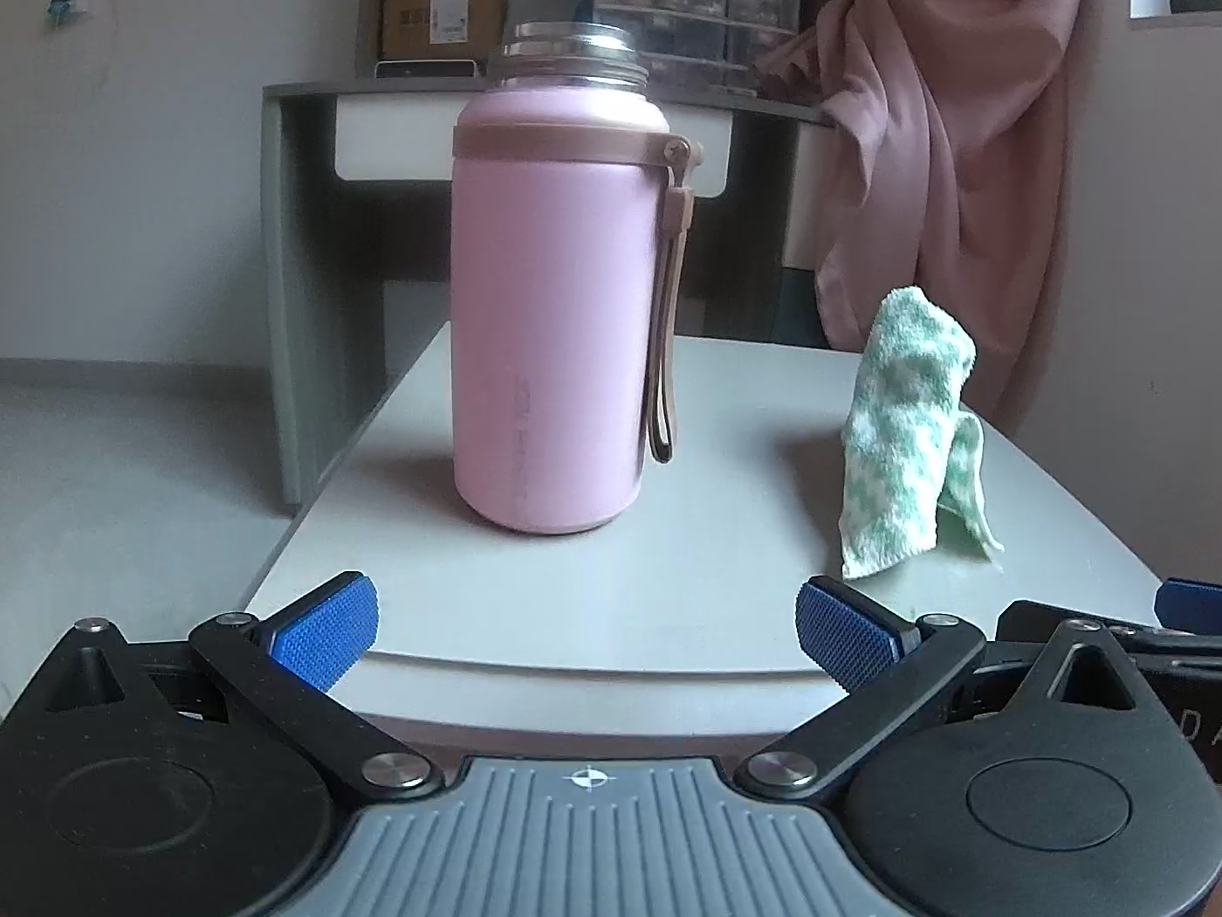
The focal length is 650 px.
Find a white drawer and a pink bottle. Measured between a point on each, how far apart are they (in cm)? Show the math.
White drawer: pixel (388, 135), depth ~ 83.4 cm
Pink bottle: pixel (573, 198), depth ~ 21.6 cm
Gap across the image ~ 44.2 cm
Depth gap = 83.4 - 21.6 = 61.8 cm
Total distance = sqrt(gap across the image**2 + depth gap**2) = sqrt(44.2**2 + 61.8**2) = 76.0 cm
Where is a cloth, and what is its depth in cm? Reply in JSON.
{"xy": [912, 451], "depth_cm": 26.7}
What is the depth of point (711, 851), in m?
0.048
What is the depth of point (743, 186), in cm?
100.0
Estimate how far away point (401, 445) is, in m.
0.334
